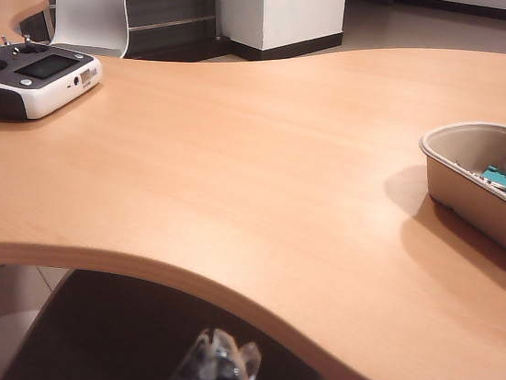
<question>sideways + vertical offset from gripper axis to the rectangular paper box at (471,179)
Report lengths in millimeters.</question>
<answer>It's 176 mm to the right and 71 mm down in the gripper's frame.</answer>
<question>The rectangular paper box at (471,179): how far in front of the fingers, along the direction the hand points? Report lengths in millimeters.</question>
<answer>Looks like 217 mm.</answer>
